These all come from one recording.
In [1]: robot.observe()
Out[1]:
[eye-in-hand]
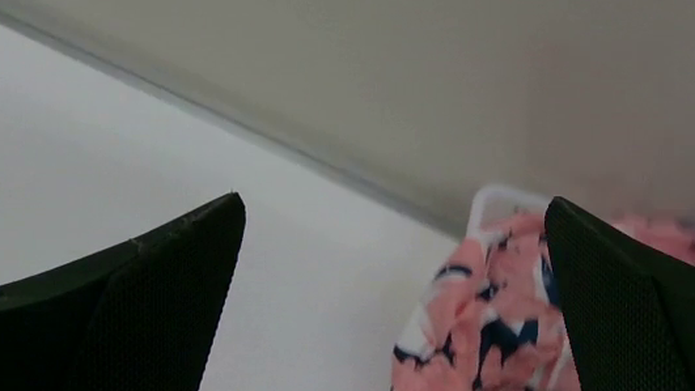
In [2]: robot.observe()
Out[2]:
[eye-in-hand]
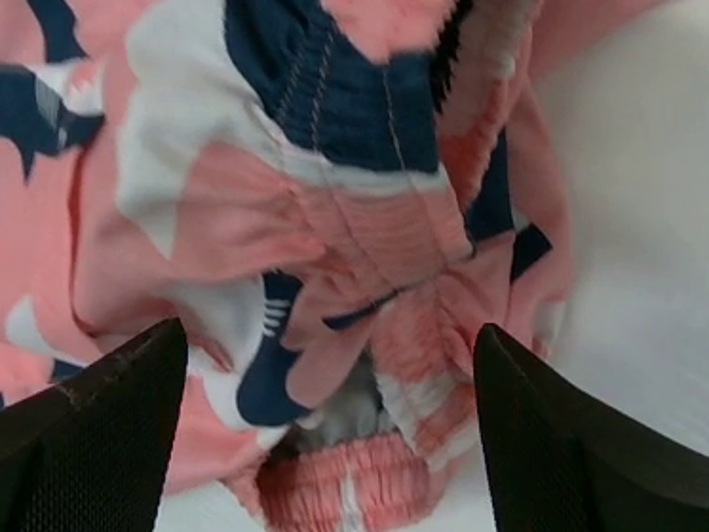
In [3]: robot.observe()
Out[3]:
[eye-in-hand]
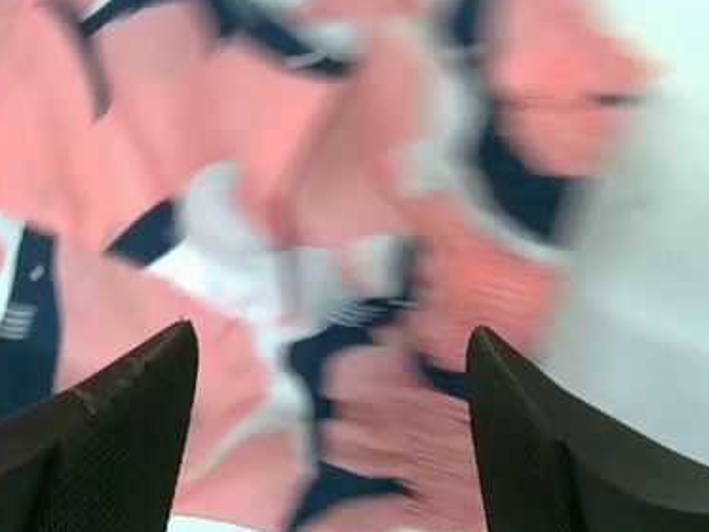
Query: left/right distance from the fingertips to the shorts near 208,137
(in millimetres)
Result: 39 to the left
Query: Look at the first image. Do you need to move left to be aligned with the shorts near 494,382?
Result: No
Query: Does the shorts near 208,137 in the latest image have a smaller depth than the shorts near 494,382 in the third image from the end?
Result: Yes
